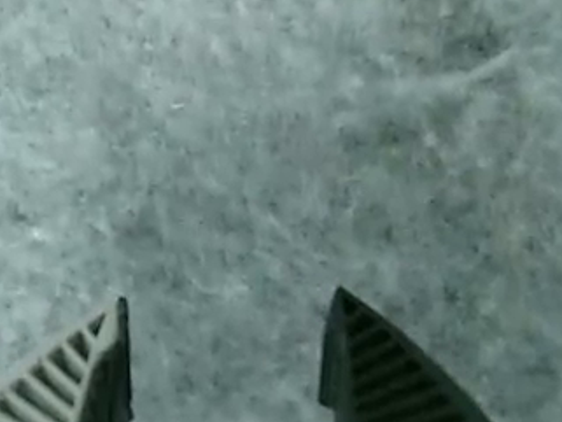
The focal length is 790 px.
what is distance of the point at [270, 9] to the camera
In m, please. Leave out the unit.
0.162
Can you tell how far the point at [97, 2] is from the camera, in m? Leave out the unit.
0.163
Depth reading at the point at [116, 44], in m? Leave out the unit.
0.162
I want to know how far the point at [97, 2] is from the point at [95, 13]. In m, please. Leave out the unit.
0.002
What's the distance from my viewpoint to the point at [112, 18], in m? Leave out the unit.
0.162
